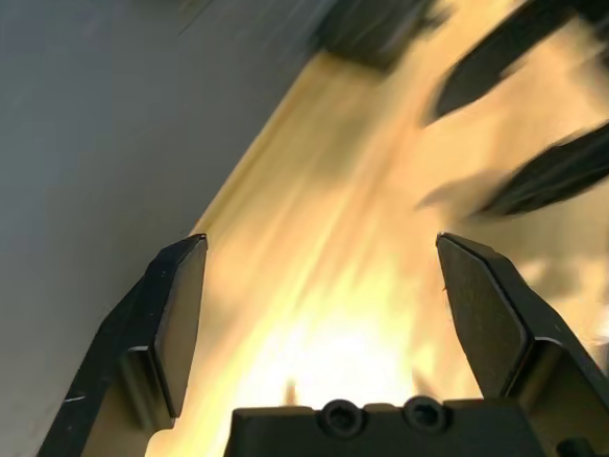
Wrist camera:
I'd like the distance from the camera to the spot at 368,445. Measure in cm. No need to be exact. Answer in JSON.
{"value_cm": 6}
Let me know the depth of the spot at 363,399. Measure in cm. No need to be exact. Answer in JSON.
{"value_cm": 26}
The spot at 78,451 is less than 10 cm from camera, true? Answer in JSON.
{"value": true}
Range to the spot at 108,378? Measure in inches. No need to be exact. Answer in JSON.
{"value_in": 3}
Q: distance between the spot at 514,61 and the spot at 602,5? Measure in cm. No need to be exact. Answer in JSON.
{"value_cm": 4}
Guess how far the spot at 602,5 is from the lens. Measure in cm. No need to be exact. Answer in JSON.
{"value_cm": 18}
